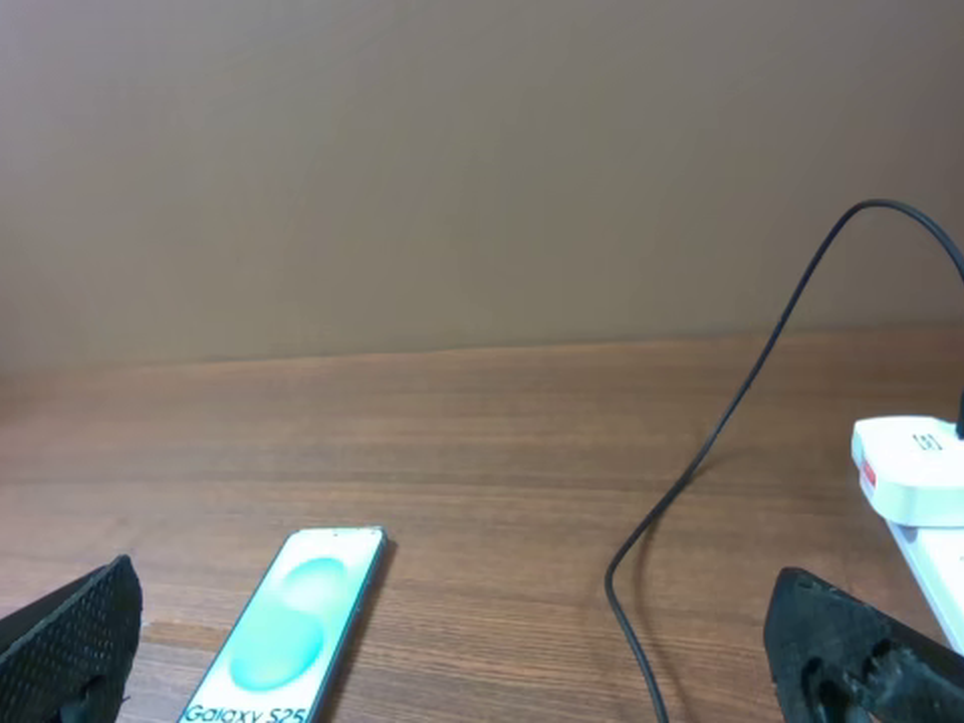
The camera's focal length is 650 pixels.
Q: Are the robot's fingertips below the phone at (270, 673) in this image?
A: no
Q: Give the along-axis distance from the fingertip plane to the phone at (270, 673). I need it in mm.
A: 155
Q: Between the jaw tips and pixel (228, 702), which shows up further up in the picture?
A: the jaw tips
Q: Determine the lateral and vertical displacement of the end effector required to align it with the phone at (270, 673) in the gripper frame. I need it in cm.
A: 9.2 to the left; 20.4 down
